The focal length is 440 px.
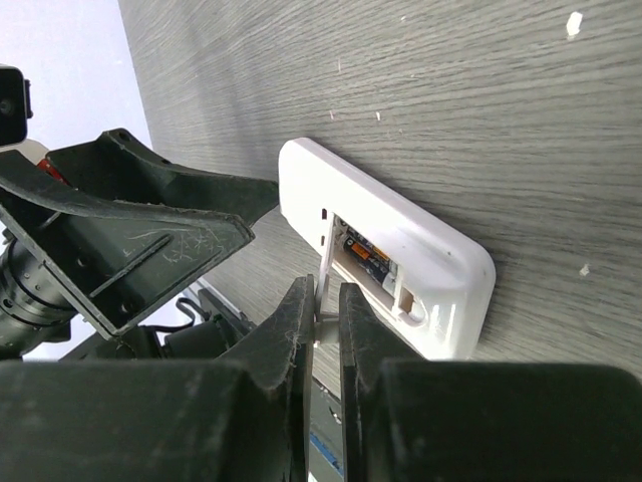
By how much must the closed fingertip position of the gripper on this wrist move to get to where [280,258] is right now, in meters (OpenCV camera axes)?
(-0.030, -0.005, 0.152)

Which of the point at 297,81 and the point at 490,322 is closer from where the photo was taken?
the point at 490,322

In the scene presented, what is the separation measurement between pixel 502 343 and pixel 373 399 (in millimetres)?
118

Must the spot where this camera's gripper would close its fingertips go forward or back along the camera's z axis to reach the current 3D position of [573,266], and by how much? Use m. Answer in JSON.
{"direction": "back", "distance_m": 0.033}

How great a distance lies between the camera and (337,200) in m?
0.18

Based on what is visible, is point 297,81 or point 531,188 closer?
point 531,188

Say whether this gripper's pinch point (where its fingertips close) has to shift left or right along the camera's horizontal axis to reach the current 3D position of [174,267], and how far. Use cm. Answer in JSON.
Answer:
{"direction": "left", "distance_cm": 7.3}

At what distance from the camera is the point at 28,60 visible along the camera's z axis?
57.3cm

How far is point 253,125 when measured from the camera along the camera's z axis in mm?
282

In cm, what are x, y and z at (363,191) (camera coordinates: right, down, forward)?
(1.7, -1.9, 16.7)

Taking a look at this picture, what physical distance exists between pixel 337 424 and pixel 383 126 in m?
0.21

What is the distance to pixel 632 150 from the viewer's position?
0.10 meters

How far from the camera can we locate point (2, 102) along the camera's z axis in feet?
0.78

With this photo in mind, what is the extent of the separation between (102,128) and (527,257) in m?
0.65

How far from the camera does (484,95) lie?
127mm

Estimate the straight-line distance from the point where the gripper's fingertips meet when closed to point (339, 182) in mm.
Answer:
51

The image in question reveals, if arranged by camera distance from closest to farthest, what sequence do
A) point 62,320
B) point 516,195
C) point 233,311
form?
point 516,195, point 62,320, point 233,311

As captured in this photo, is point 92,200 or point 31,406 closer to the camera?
point 31,406

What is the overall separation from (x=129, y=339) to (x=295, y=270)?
8.14 inches

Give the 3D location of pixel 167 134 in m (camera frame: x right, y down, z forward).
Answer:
(-0.176, -0.122, 0.502)

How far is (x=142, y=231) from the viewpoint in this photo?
0.21m

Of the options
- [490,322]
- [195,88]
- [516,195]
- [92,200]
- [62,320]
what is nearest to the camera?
[516,195]

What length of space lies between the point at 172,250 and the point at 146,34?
14.14 inches

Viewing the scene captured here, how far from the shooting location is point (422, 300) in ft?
0.47

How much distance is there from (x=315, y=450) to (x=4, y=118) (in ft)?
0.97

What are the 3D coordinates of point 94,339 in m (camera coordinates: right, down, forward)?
(-0.207, 0.091, 0.403)

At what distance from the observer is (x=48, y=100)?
594mm
